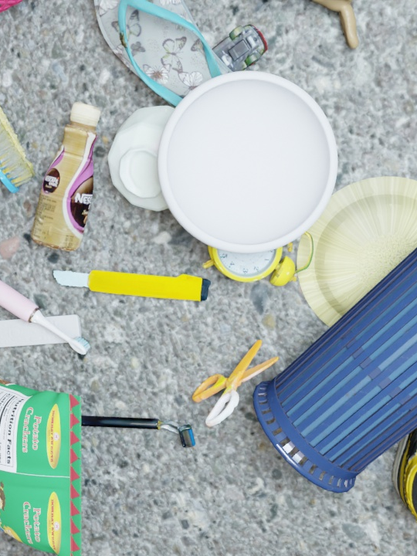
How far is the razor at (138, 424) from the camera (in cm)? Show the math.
Edges: (81, 417), (195, 437)
Actual span across the view ≈ 13.9 cm
Span in the image = sqrt((195 - 81)^2 + (437 - 417)^2) = 116 px
Focal length ≈ 710 px
Depth = focal length * actual span / span in the image = 710 * 13.9 / 116 = 85.1 cm
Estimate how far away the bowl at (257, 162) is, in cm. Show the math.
Edges: (247, 71), (247, 253)
Actual span across the view ≈ 18.4 cm
Span in the image = 253 - 71 = 182 px
Depth = focal length * actual span / span in the image = 710 * 18.4 / 182 = 71.8 cm
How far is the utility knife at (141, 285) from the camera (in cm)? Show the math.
Edges: (54, 277), (208, 289)
Actual span across the view ≈ 18.3 cm
Span in the image = sqrt((208 - 54)^2 + (289 - 277)^2) = 154 px
Depth = focal length * actual span / span in the image = 710 * 18.3 / 154 = 84.4 cm
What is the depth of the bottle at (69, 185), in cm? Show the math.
Edges: (87, 104), (54, 248)
Actual span across the view ≈ 17.1 cm
Span in the image = sqrt((87 - 54)^2 + (248 - 104)^2) = 148 px
Depth = focal length * actual span / span in the image = 710 * 17.1 / 148 = 82.0 cm
